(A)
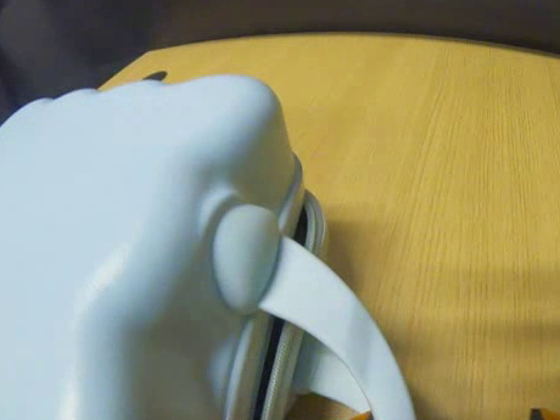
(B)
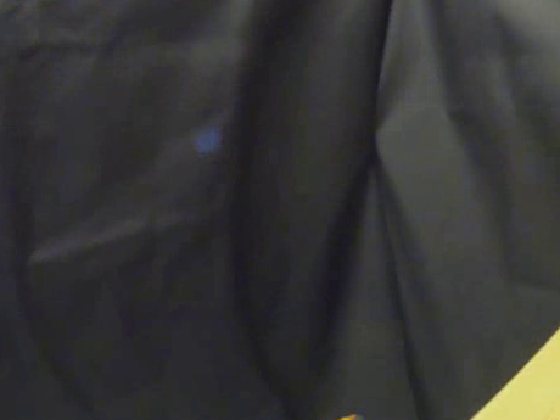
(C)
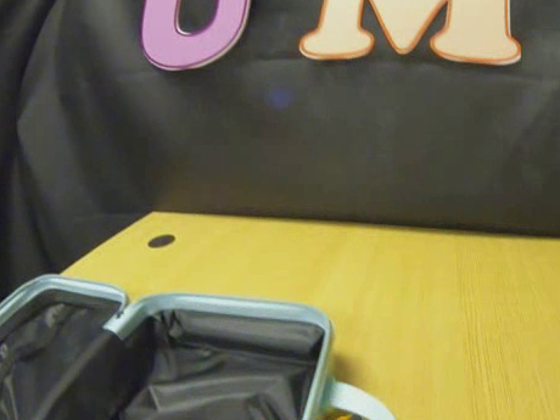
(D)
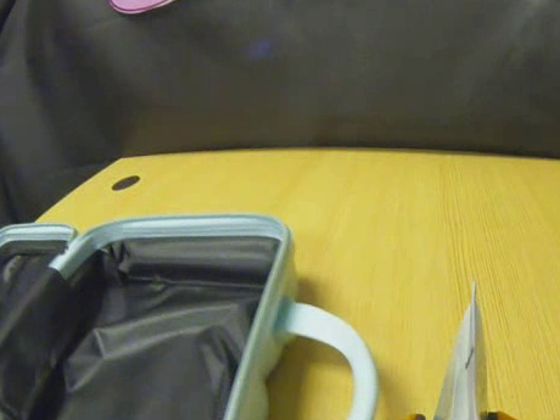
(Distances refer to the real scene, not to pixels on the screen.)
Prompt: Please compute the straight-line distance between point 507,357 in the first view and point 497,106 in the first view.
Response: 0.271 meters.

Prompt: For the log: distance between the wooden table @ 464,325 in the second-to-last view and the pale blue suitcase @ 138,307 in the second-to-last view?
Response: 0.363 meters.

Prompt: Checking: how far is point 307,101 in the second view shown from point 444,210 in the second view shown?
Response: 0.315 meters.

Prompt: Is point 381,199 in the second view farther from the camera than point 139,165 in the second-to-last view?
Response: No.

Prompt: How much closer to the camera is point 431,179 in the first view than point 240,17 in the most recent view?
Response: 0.290 meters.

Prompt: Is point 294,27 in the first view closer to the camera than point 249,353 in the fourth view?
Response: No.

